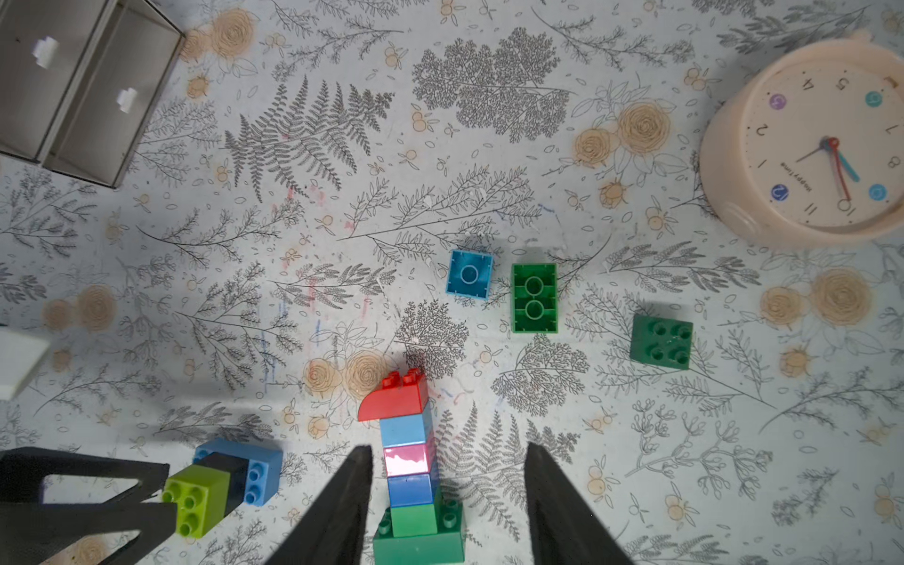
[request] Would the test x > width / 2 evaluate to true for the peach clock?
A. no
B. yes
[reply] B.
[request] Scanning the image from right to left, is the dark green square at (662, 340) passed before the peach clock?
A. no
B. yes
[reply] A.
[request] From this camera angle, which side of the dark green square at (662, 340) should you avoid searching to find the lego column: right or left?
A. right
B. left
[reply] A.
